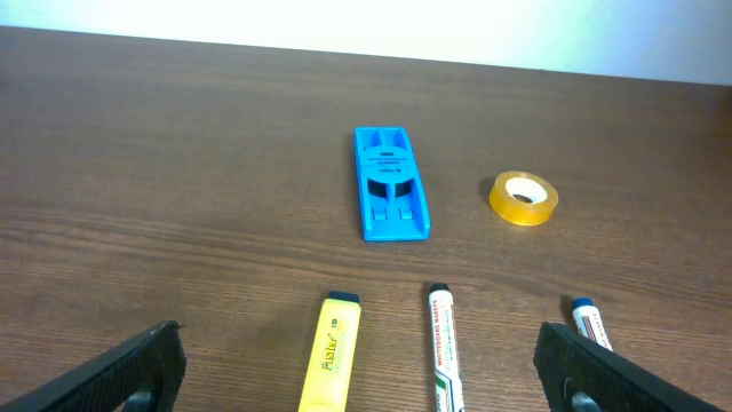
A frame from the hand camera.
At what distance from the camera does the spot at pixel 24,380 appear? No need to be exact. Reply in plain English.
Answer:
Depth: 0.21 meters.
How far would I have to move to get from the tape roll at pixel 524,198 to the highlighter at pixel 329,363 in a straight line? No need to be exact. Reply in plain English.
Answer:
The distance is about 0.23 meters.
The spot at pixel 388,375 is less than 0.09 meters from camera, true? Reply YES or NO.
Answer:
NO
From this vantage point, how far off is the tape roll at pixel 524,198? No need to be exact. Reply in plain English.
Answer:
About 0.34 meters from the camera.
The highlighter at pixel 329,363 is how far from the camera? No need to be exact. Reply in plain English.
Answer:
It's 0.22 meters away.
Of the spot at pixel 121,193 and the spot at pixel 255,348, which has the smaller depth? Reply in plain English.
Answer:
The spot at pixel 255,348 is closer to the camera.
